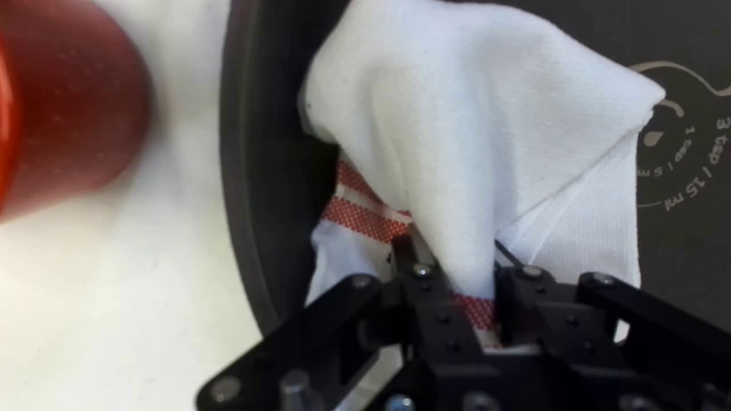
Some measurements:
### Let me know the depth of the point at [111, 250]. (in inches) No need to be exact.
Looks like 7in.

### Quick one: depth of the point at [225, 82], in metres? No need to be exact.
Looks like 0.12m.

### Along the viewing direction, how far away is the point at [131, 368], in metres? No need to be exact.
0.19m.

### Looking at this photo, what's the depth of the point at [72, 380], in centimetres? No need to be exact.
The camera is 19cm from the point at [72, 380].

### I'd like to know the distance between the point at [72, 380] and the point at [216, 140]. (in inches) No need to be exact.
5in or so.

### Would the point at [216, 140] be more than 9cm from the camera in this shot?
Yes

